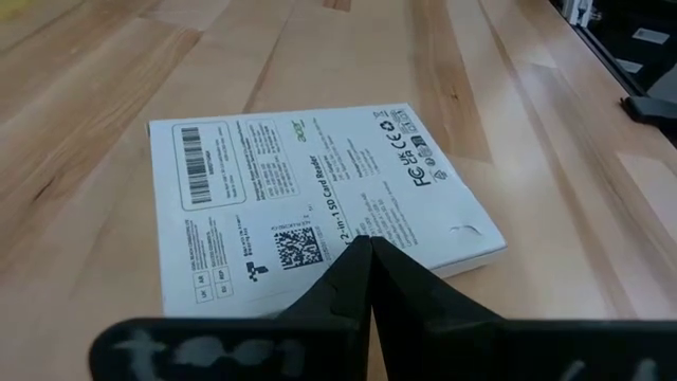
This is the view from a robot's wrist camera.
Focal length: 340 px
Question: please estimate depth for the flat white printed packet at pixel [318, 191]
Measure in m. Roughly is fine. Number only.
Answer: 0.12

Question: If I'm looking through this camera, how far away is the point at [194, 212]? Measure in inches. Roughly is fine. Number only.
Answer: 4

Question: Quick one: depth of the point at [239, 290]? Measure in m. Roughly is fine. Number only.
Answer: 0.10

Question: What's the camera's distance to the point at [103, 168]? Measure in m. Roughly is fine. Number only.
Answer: 0.12

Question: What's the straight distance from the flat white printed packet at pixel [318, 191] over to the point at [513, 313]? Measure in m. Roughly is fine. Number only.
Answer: 0.08

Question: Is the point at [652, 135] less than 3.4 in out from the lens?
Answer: No

